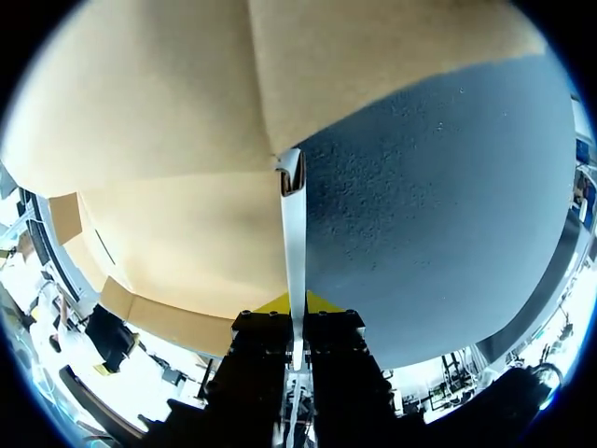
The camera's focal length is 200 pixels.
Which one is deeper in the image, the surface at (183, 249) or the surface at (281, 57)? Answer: the surface at (183, 249)
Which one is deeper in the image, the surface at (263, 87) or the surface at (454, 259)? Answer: the surface at (454, 259)
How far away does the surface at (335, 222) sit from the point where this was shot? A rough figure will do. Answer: Roughly 11 cm.
